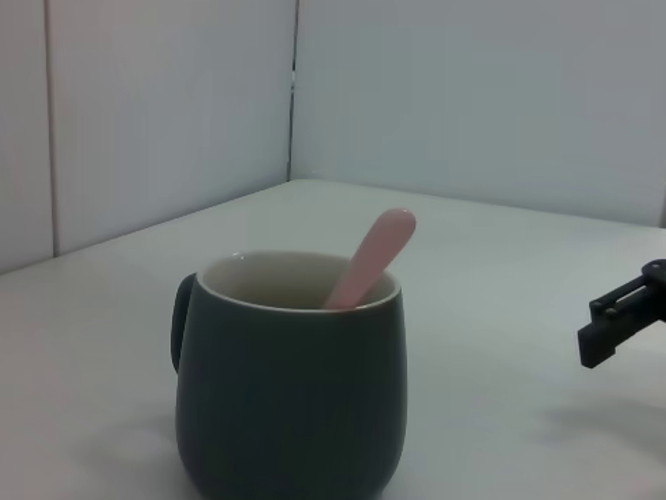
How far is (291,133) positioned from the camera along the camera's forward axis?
0.98 meters

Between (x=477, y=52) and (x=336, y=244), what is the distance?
28.5cm

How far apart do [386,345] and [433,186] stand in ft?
2.06

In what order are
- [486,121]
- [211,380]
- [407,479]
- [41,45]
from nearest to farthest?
[211,380]
[407,479]
[41,45]
[486,121]

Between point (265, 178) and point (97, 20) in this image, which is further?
point (265, 178)

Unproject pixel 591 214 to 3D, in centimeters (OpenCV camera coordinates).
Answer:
(25.7, -3.5, 87.6)

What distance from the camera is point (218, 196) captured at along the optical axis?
85.2 centimetres

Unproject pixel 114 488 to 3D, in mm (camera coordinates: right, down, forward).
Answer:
(-89, 97, 340)

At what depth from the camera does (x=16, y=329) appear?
0.50 meters

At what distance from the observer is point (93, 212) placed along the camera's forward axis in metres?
0.67

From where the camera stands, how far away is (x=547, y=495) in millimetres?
357

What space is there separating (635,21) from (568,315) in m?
0.37

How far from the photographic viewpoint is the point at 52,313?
0.53 m

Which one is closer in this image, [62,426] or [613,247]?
[62,426]

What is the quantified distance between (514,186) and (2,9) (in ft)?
1.77

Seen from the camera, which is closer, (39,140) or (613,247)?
(39,140)

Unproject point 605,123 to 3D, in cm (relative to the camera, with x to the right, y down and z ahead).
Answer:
(26.2, -12.1, 85.1)

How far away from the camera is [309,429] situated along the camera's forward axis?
304mm

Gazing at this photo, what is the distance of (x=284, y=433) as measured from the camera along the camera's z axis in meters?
0.30

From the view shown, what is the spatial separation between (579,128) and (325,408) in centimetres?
63.1

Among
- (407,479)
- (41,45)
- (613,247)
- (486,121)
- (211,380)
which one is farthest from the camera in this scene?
(486,121)

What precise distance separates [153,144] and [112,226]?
82mm

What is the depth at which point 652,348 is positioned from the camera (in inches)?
20.88
